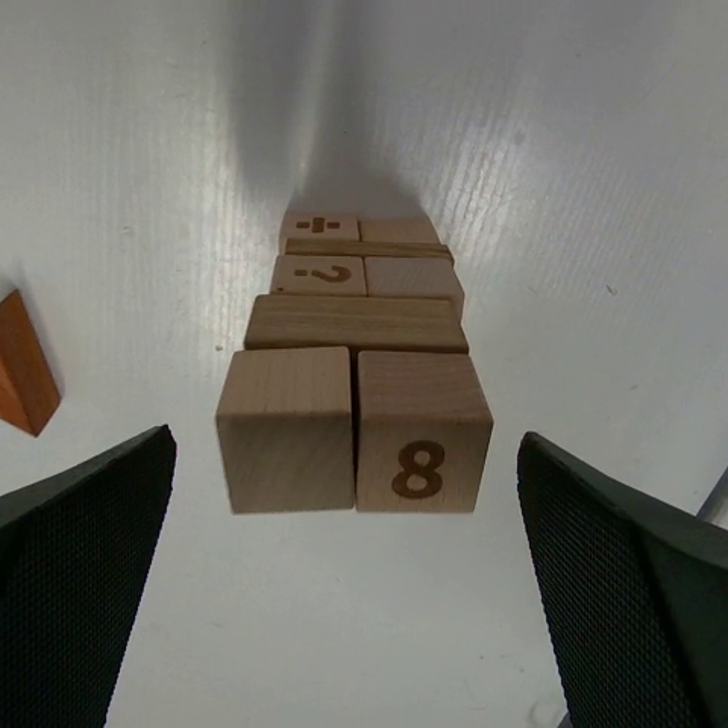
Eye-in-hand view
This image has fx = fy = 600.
Operator: Which vertical line of a 3x3 composition grid lies closer to the small reddish-brown triangular block @ column 2, row 375: left or right?
Robot: left
Operator: With fake shallow focus locked on the nearest part of the scene, which of the wood block tower or the small reddish-brown triangular block @ column 2, row 375 would look softer?
Robot: the small reddish-brown triangular block
Operator: After an up-down flip of the picture, where would the wood block tower sit relative to the small reddish-brown triangular block @ column 2, row 375: left or right?
Robot: right
Operator: If a sensor reports each object's distance from the lens in meters, which reading would be lower, the wood block tower or the small reddish-brown triangular block @ column 2, row 375?
Robot: the wood block tower
